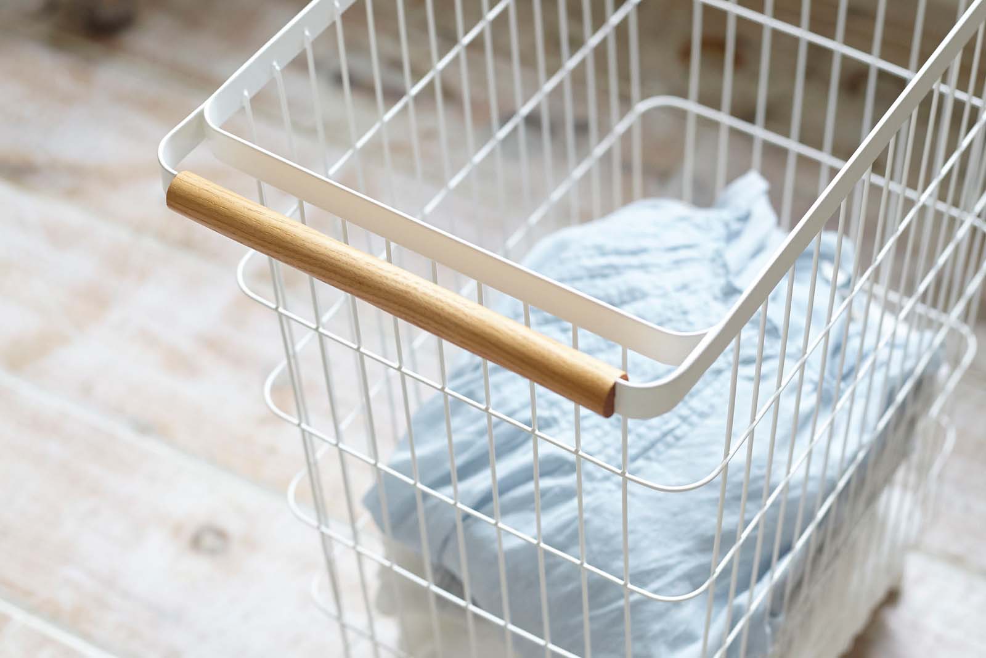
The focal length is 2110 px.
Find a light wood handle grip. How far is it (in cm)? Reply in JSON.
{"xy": [400, 294], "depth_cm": 81.4}
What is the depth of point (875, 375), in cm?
107.3
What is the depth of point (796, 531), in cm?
100.1
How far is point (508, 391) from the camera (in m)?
1.05
